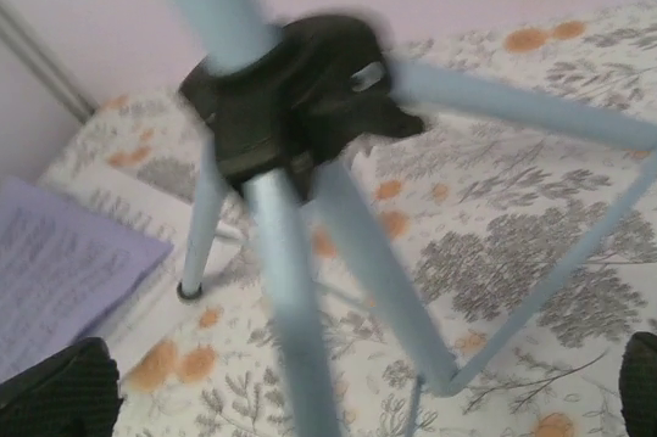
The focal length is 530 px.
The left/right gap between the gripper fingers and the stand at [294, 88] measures 0.8 inches to the left.
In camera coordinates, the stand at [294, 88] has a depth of 5.0 inches.
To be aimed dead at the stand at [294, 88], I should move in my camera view up.
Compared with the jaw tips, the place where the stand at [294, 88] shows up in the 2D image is higher.
